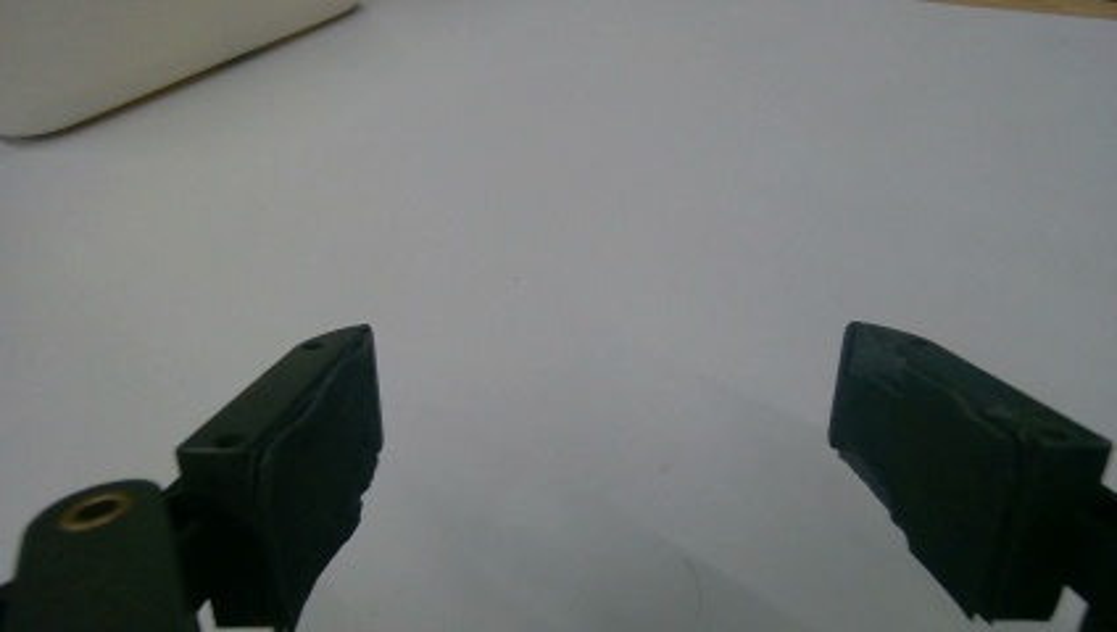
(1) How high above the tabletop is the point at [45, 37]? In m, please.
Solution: approximately 0.045m
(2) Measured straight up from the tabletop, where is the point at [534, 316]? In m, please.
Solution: approximately 0.000m
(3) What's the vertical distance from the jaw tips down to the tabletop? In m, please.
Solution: approximately 0.043m
